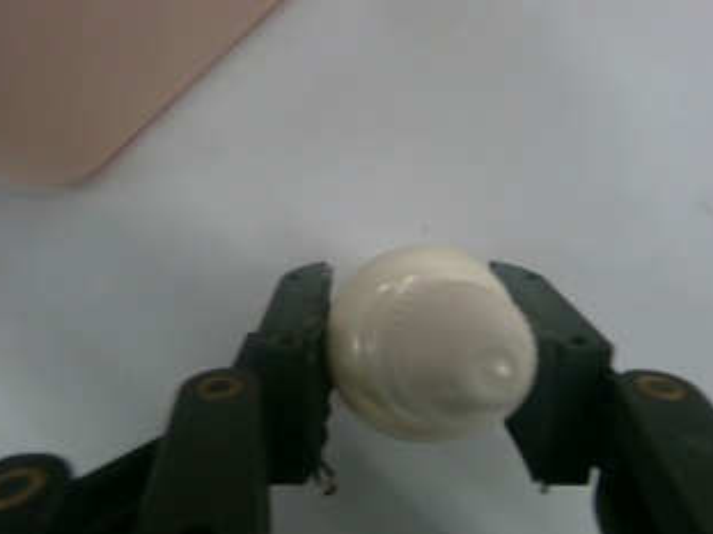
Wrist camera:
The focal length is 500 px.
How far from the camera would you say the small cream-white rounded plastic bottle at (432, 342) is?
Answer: 72mm
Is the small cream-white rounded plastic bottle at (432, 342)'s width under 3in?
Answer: yes
